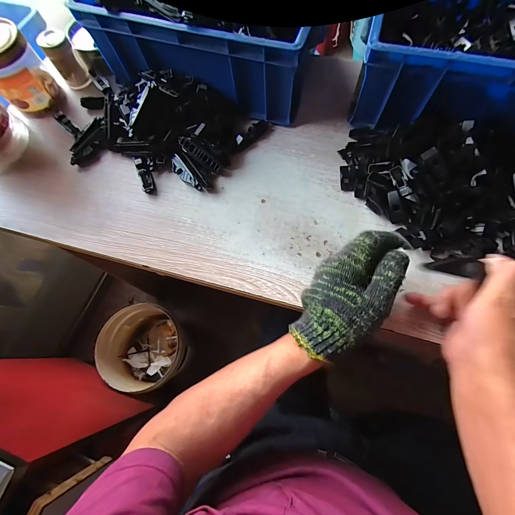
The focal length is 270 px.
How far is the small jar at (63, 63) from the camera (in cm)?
46.7
